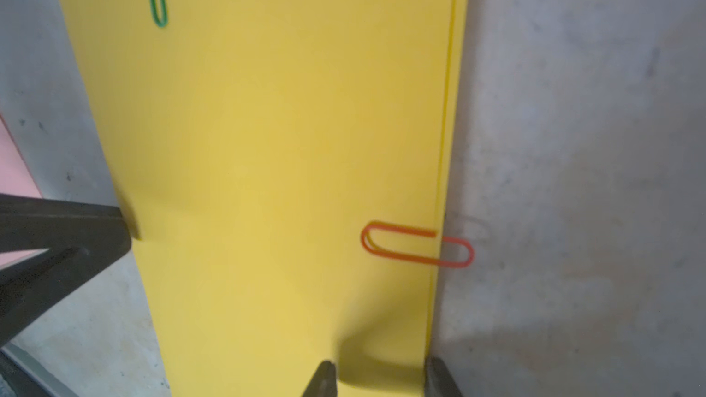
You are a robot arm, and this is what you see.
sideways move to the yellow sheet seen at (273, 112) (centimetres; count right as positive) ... -3.2
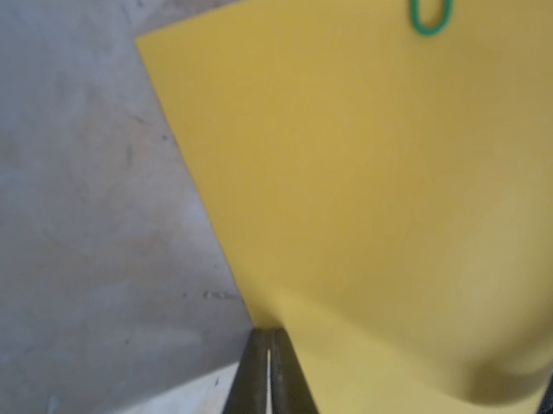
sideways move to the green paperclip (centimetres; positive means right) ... 3.8
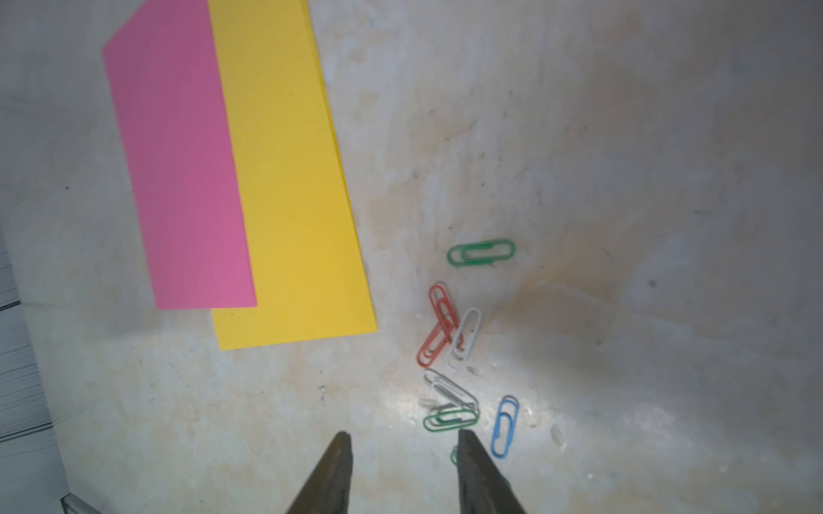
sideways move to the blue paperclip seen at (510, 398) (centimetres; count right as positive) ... 4.3
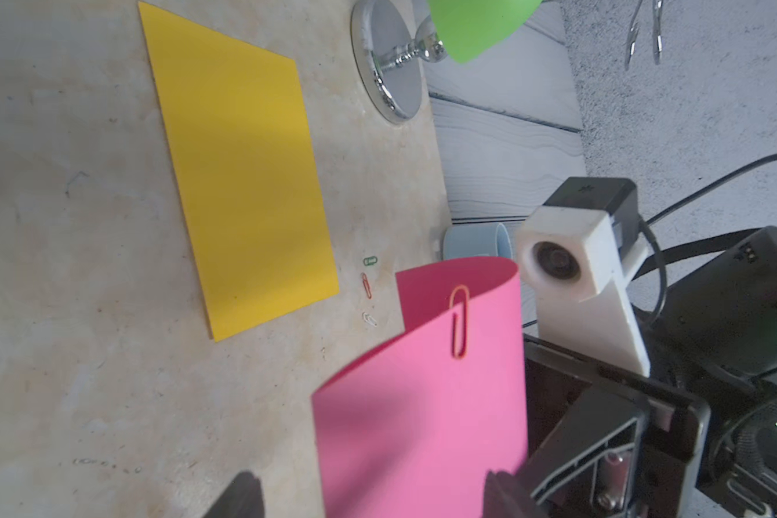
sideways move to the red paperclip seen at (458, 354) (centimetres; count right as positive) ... 2.7
